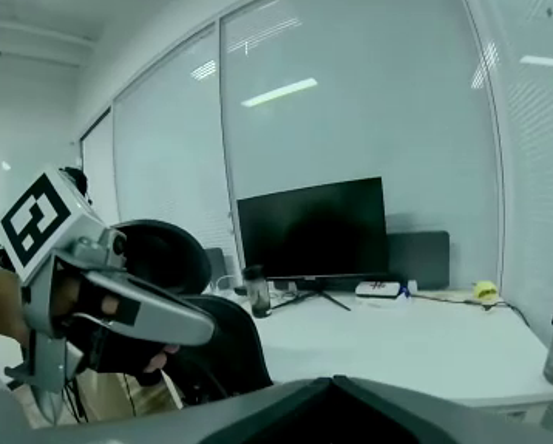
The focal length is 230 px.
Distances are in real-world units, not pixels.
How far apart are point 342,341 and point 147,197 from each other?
1679 millimetres

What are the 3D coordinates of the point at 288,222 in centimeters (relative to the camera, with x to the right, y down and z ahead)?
(4.4, -0.1, 93.2)

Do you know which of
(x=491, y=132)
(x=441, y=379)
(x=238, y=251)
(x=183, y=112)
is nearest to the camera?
(x=441, y=379)

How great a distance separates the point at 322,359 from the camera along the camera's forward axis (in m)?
0.508

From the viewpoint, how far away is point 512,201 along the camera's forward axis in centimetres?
58.7

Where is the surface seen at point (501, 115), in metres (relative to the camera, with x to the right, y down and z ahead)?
(0.798, -0.449, 0.607)

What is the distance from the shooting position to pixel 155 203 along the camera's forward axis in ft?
5.428

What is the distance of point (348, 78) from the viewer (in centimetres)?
94.7

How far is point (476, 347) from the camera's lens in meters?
0.377

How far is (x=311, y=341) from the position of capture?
608mm

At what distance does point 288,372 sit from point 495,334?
559 mm

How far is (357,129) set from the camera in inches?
37.01

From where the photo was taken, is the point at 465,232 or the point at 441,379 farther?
the point at 465,232

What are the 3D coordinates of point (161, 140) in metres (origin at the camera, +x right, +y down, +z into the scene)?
(-0.795, -0.568, 1.589)

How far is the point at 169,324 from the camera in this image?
156 millimetres

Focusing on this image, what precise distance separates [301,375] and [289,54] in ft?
4.370

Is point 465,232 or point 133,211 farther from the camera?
point 133,211

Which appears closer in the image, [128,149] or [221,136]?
[221,136]

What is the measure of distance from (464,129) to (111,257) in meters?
1.086

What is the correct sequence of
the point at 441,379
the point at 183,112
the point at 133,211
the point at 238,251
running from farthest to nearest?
the point at 133,211 > the point at 183,112 > the point at 238,251 > the point at 441,379

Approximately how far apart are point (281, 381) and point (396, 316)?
0.434 metres

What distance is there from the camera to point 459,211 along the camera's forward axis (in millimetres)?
740

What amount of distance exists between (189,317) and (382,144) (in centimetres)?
96.3
